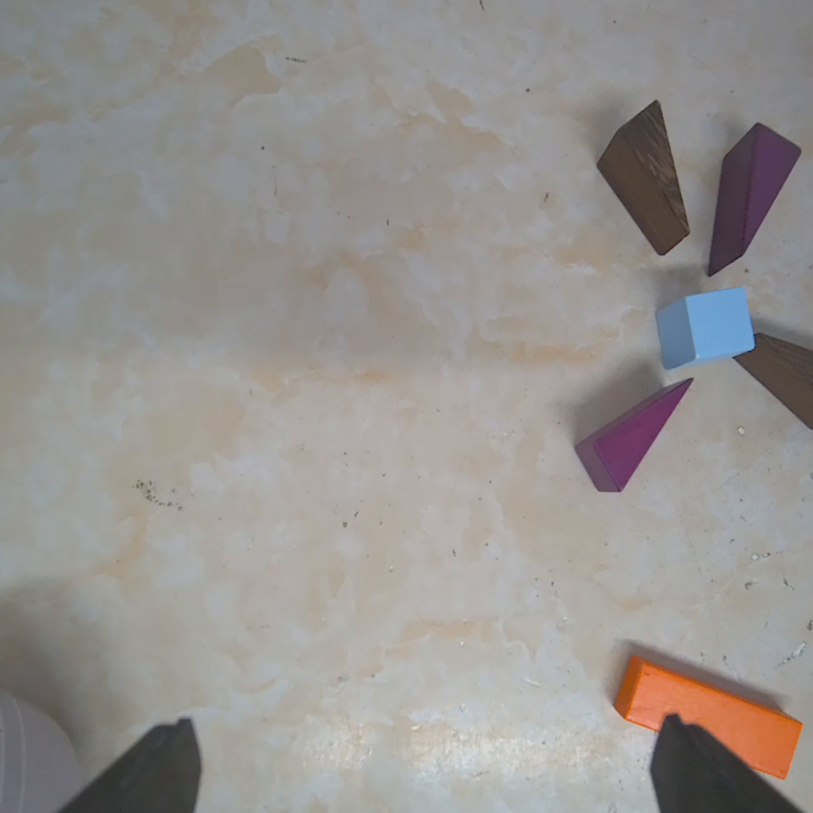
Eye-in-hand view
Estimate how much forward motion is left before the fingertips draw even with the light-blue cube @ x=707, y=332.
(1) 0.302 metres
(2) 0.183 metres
2
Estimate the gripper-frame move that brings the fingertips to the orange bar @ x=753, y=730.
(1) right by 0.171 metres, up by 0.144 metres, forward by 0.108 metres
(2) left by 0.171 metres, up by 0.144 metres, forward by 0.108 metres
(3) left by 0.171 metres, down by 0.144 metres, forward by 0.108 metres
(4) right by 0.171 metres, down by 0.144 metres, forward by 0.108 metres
4
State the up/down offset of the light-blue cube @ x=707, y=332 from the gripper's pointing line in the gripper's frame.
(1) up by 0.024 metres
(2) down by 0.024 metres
1
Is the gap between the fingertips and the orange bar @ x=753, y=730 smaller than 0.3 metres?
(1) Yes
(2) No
1
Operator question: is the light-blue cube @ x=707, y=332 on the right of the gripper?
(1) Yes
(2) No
1
